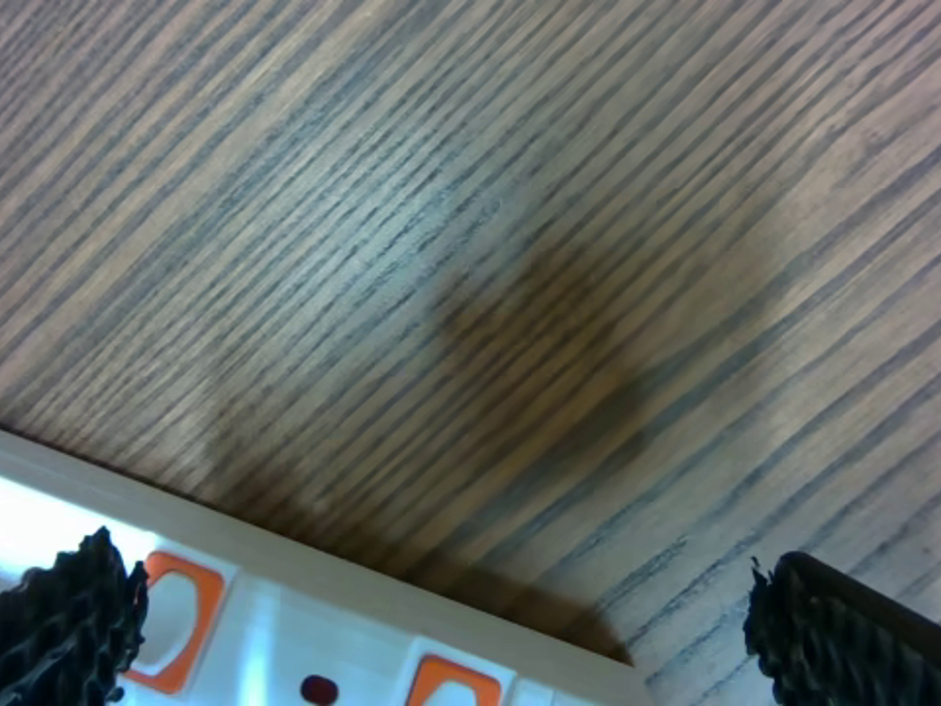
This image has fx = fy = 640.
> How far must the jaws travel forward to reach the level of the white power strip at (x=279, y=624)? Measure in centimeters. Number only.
1.1
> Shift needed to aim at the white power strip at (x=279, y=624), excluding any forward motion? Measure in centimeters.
left by 3.3; down by 2.1
